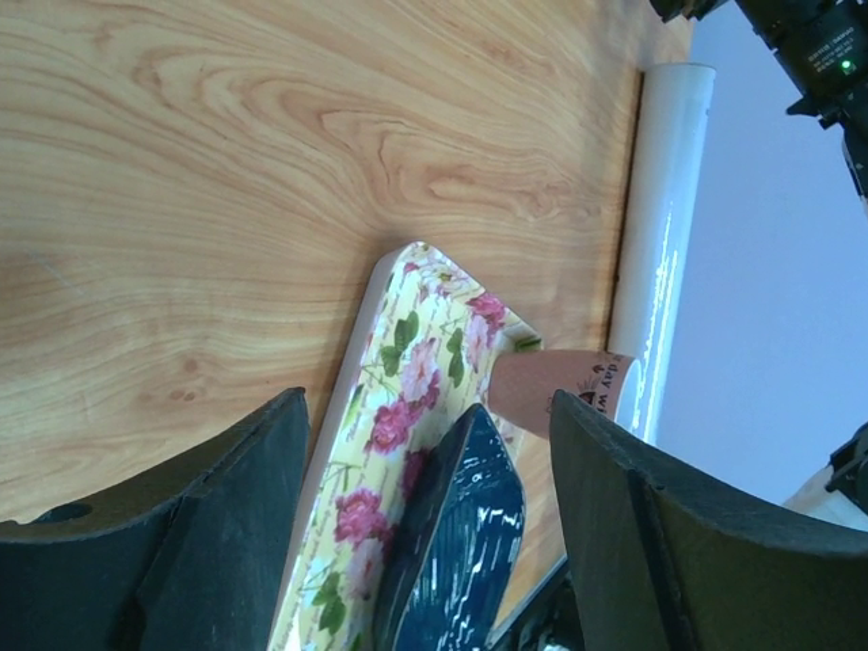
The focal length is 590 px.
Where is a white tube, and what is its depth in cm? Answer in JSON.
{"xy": [678, 82], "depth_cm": 54.9}
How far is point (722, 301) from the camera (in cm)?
79.2
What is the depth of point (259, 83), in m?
0.207
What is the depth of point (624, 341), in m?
0.616
